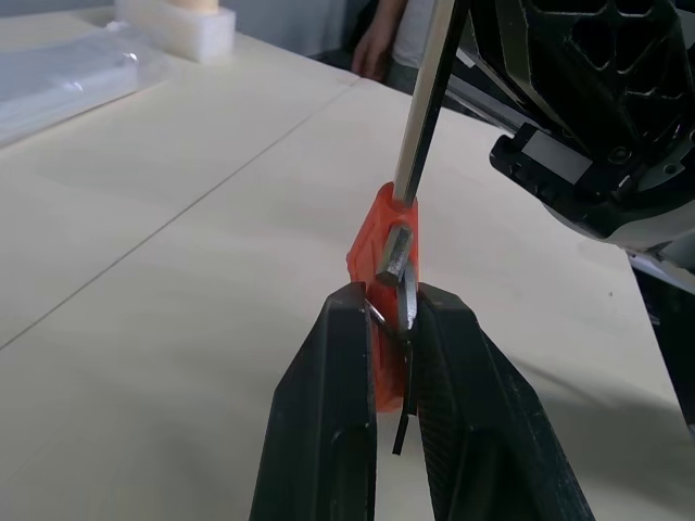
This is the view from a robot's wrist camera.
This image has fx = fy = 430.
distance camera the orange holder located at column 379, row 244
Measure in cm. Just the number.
9.1
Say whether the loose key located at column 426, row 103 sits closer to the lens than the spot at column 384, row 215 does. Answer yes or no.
Yes.
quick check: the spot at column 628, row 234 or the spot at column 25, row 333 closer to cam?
spot at column 628, row 234
